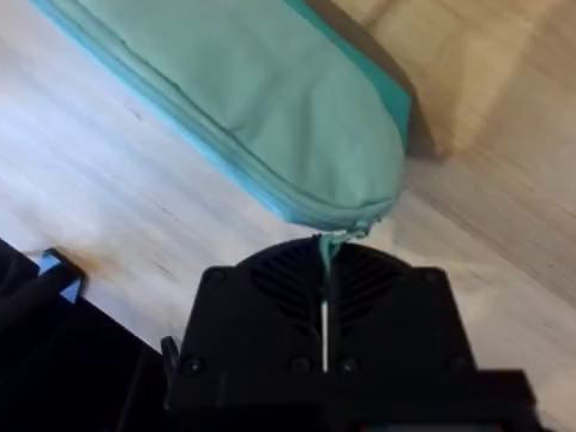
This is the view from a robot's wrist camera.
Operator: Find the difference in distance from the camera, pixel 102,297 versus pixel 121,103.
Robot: 13.2 cm
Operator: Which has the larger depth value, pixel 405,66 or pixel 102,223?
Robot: pixel 102,223
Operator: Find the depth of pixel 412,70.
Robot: 22.4 cm
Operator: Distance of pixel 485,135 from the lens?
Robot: 22.4 cm
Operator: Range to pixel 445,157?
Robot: 23.9 cm
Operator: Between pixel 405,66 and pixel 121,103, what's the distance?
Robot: 19.9 cm
